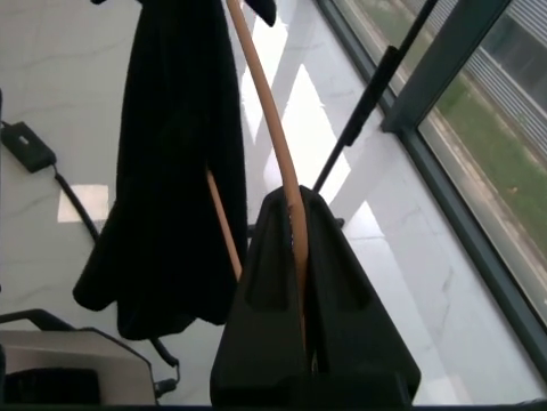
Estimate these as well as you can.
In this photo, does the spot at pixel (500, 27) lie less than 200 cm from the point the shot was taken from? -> yes
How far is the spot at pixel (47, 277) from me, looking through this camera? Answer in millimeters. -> 1035 mm
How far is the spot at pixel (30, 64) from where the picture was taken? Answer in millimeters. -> 1499 mm
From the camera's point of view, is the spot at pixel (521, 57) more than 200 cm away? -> no
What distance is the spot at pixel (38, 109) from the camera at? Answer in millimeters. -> 1382 mm
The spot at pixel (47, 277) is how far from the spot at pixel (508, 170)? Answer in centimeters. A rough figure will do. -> 166 cm
